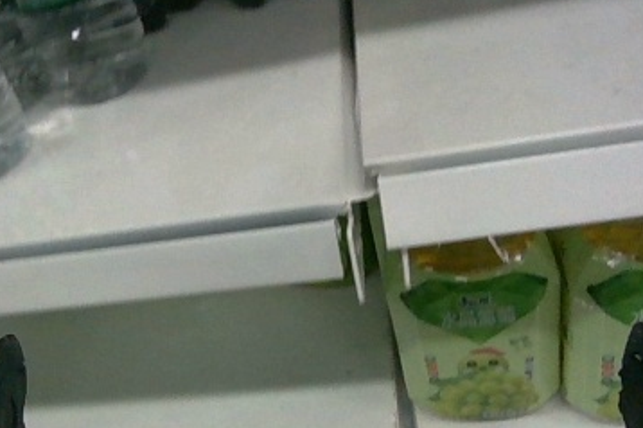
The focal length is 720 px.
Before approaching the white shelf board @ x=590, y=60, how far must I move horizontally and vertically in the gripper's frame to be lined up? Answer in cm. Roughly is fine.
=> 14 centimetres right, 4 centimetres down.
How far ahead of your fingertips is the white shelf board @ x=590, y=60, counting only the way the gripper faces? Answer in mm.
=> 231 millimetres.
